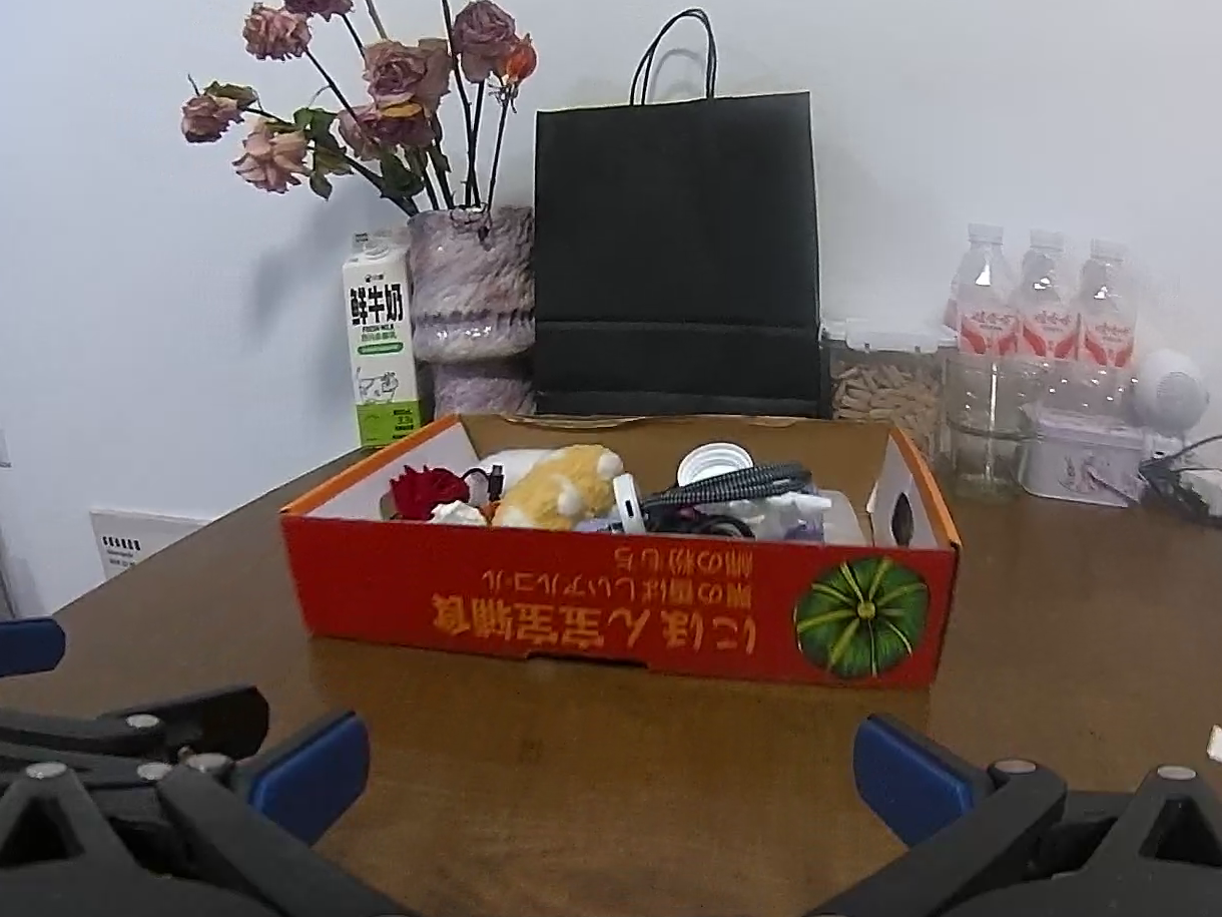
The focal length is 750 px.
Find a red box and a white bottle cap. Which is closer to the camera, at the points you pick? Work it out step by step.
Red box: pixel (715, 606), depth: about 32.1 cm
White bottle cap: pixel (704, 453), depth: about 42.0 cm
Comparison: 32.1 < 42.0
Closer to the camera: red box
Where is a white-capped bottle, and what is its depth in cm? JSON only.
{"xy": [1050, 322], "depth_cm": 57.6}
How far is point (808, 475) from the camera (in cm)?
36.6
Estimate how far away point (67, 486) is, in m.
1.18
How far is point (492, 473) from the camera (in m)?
0.48
